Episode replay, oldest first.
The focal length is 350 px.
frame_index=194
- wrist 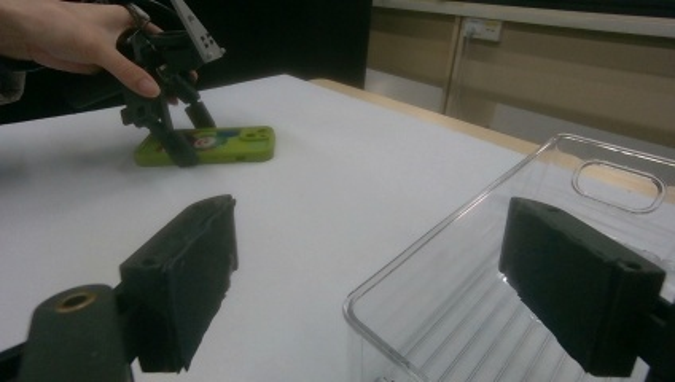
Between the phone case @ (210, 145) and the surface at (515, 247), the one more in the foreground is the surface at (515, 247).
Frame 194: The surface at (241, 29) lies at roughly 114.9 cm from the camera.
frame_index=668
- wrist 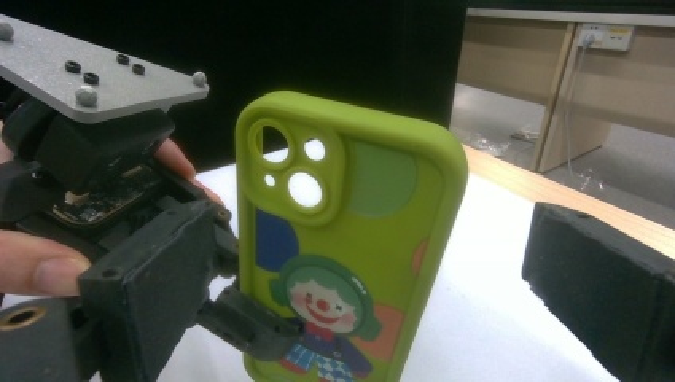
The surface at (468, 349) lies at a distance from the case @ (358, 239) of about 19.6 cm.
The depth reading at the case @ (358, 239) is 9.5 cm.
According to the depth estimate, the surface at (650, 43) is 119.3 cm from the camera.
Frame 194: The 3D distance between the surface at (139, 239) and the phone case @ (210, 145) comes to 14.3 cm.
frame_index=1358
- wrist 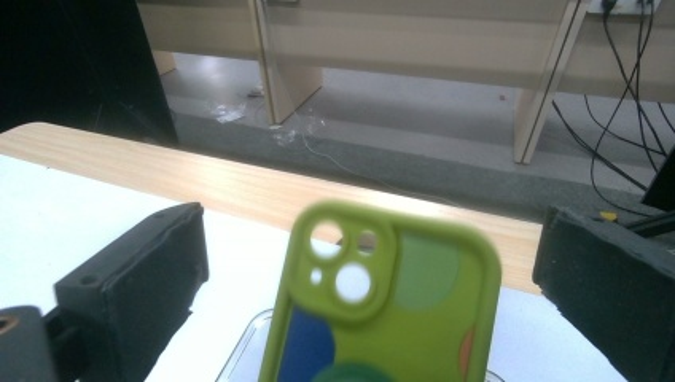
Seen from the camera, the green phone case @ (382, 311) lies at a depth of 12.9 cm.
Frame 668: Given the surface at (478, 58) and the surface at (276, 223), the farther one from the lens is the surface at (478, 58).
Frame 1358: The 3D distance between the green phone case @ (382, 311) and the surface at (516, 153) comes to 157.9 cm.
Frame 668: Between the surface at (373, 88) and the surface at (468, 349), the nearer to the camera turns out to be the surface at (468, 349).
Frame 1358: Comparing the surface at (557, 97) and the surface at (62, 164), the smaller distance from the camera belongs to the surface at (62, 164).
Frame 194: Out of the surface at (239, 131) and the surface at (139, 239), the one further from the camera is the surface at (239, 131).
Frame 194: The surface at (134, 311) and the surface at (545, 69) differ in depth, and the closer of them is the surface at (134, 311).
